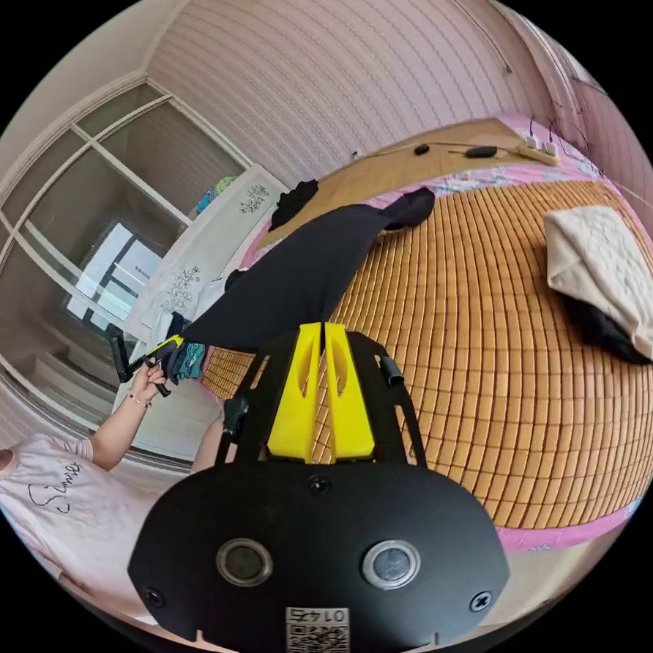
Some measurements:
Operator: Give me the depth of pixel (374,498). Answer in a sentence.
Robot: It's 4.1 cm away.
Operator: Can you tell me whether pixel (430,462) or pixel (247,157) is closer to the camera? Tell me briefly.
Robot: Closer: pixel (430,462)
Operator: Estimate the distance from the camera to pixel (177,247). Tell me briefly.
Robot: Roughly 111.4 cm from the viewpoint.
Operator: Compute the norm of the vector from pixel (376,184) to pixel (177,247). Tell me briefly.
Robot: roughly 129.9 cm
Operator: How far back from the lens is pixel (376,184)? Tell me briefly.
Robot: Maybe 83.4 cm.
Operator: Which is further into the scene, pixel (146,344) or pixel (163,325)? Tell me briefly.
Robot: Pixel (146,344), by depth.
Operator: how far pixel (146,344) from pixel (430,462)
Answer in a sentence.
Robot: They're about 152.1 cm apart.
